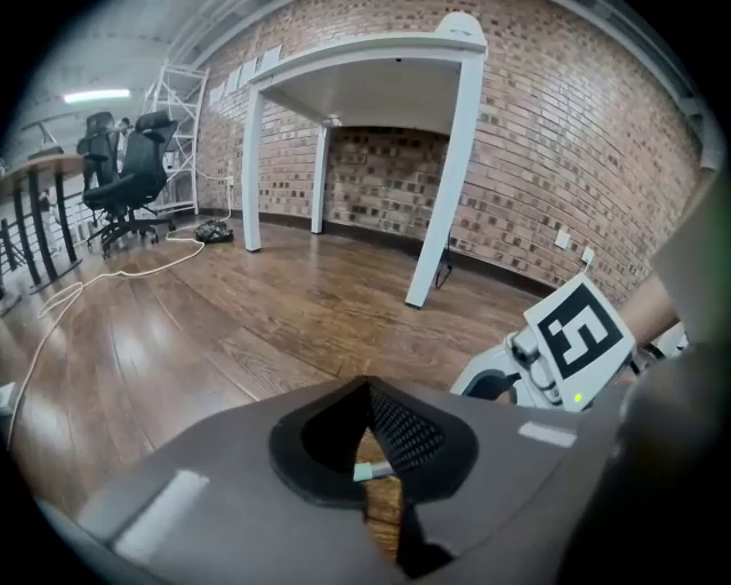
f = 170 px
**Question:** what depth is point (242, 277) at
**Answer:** 50.2 centimetres

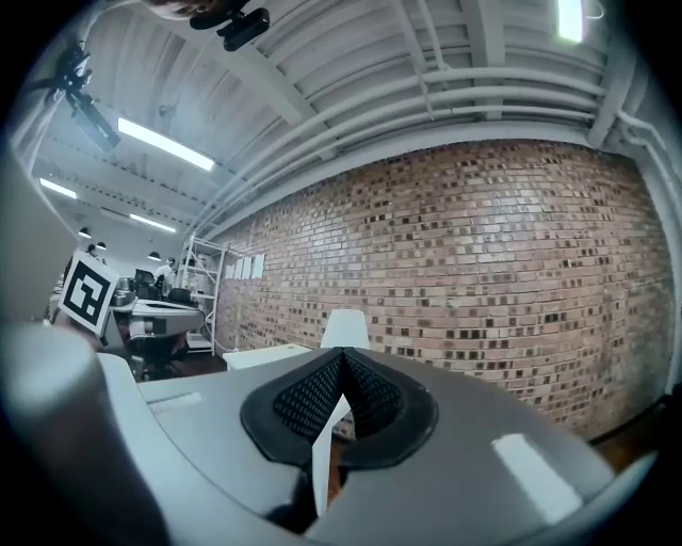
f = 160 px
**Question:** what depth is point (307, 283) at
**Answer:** 137.5 centimetres

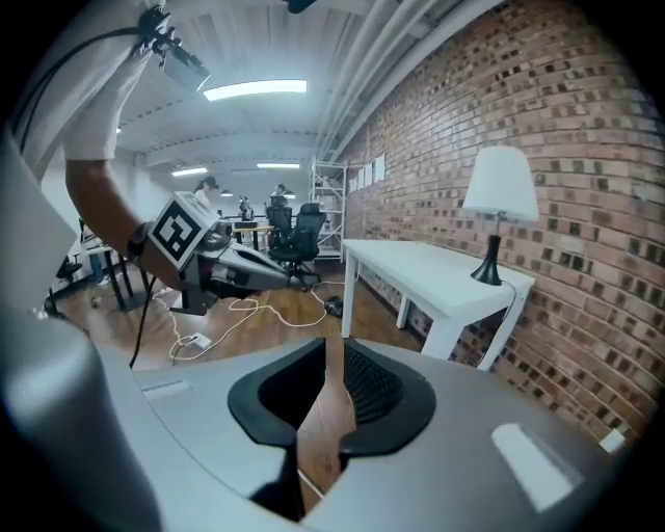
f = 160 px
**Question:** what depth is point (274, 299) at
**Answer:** 165.9 centimetres

